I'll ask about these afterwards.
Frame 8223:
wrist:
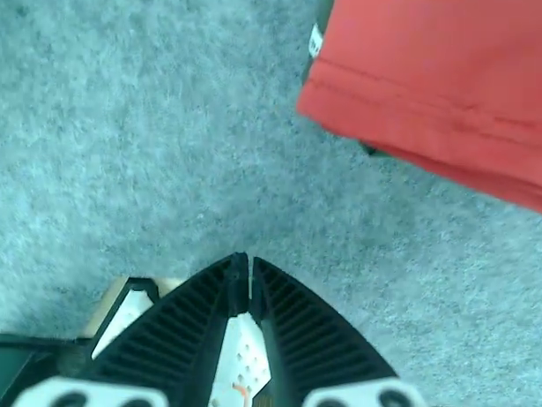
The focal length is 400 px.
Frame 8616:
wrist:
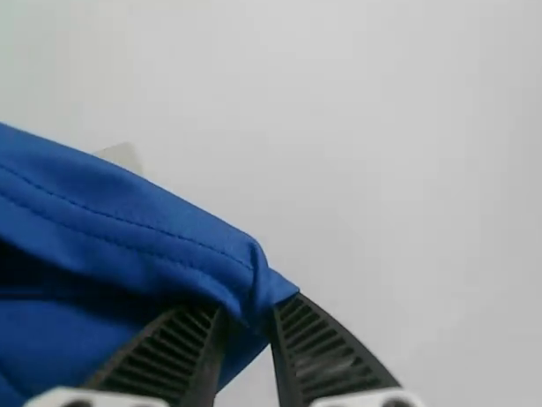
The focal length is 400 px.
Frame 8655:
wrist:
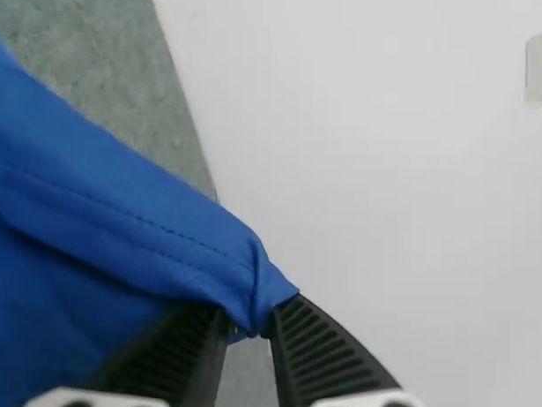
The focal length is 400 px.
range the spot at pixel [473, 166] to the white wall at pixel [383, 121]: 106mm
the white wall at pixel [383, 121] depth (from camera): 414mm
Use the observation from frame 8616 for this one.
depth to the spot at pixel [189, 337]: 98mm
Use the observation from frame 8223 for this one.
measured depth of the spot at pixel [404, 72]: 121mm
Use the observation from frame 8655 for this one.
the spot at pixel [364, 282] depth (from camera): 501mm
